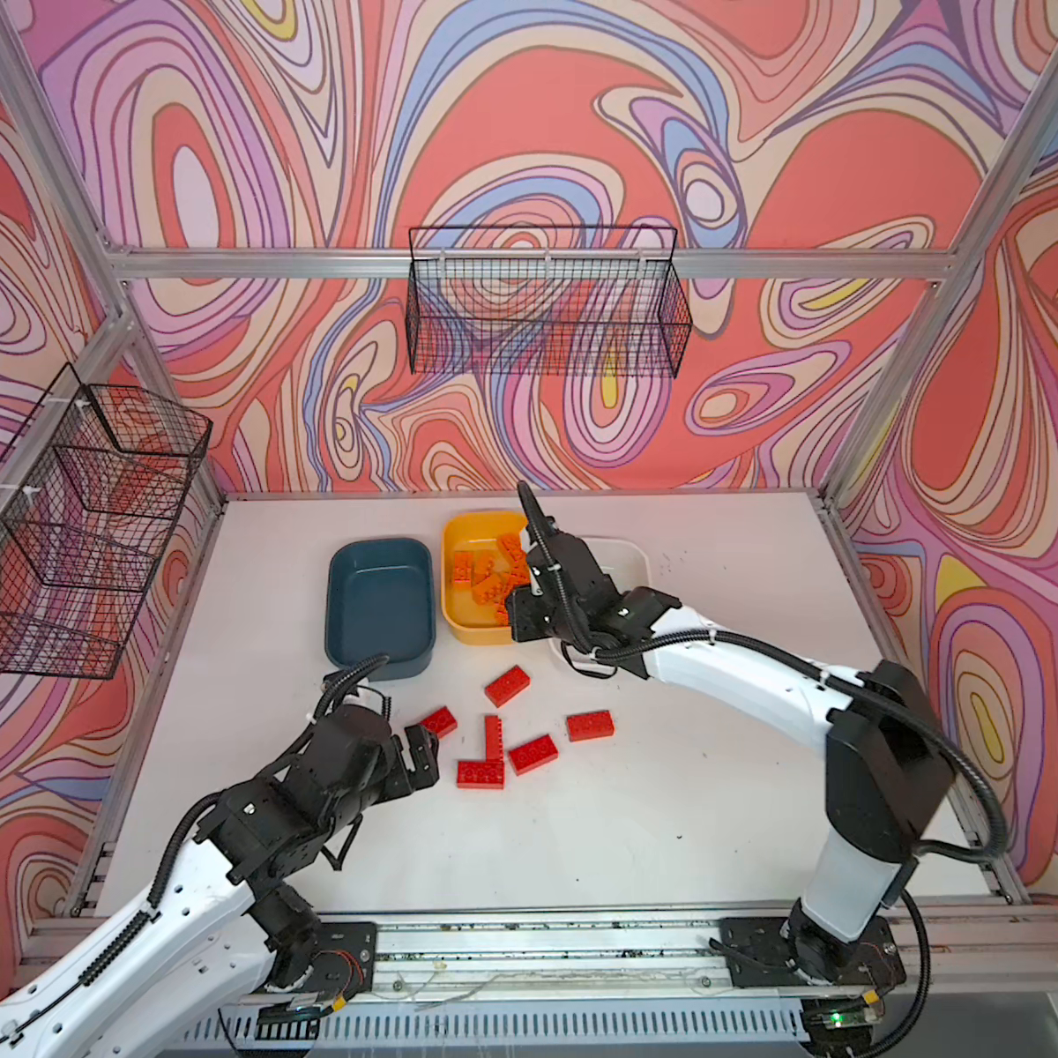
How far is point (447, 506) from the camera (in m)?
1.27
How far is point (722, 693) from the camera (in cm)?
56.6
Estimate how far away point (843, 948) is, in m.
0.63
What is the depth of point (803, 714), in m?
0.50
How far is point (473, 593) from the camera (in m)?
1.08
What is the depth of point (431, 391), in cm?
112.3
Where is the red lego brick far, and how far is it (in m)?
(502, 688), 0.971 m
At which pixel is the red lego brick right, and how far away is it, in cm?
(595, 725), 92.7 cm
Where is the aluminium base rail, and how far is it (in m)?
(643, 976), 0.737 m
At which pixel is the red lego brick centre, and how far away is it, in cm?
(534, 753), 89.5 cm
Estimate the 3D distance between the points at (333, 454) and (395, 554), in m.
0.28
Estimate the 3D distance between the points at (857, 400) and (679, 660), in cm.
82.3
